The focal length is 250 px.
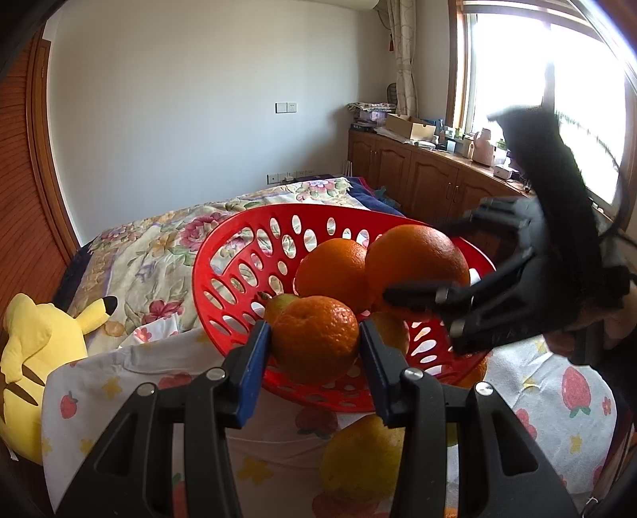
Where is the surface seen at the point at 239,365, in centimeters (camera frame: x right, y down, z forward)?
(-2.8, 3.6, 7.9)

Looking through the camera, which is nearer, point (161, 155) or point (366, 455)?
point (366, 455)

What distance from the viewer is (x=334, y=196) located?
3.896 ft

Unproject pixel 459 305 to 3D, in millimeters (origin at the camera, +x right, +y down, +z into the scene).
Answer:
(82, 23, 123)

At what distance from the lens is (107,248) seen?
75.3 centimetres

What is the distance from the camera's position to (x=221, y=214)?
1008 mm

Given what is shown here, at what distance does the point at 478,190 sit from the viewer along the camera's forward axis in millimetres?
1066

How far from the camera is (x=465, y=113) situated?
134.4 cm

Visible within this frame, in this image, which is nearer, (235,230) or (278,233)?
(235,230)

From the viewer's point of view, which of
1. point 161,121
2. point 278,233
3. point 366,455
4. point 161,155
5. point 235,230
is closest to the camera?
point 366,455

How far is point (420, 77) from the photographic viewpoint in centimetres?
141.2

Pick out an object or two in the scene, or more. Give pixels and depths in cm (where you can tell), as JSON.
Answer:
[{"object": "large orange", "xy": [418, 259], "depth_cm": 15.9}, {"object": "floral bedspread", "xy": [159, 247], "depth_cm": 82.2}, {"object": "red perforated basket", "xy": [223, 255]}, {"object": "yellow fruit", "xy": [358, 458], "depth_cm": 10.4}, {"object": "small orange", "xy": [315, 339], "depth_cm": 9.9}, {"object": "fruit-print cloth", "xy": [557, 399]}]

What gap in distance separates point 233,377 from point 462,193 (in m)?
1.466

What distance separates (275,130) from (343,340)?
1958 mm

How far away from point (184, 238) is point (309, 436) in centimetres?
92.5

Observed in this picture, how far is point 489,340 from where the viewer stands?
101 mm

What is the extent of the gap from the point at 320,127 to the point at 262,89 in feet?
1.964

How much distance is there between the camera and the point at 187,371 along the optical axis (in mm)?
196
